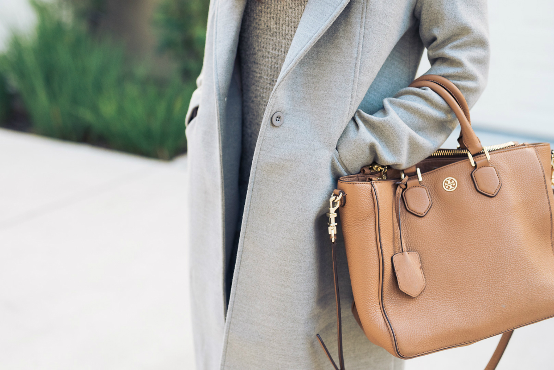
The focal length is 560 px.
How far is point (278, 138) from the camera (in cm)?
83.6
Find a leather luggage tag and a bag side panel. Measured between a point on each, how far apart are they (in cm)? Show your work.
Leather luggage tag: pixel (409, 273), depth ≈ 79.6 cm
Bag side panel: pixel (364, 259), depth ≈ 80.2 cm
Offset across the image ≈ 6.5 cm
Depth offset = 80.2 - 79.6 = 0.6 cm
Distance = √(offset across the image² + depth offset²) = √(6.5² + 0.6²) = 6.5 cm
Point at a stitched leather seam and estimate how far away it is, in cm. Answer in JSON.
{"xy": [383, 281], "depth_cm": 79.5}
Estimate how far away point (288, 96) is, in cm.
83.8
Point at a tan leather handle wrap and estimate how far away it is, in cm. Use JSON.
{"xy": [454, 106], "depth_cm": 83.1}
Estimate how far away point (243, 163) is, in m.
1.08
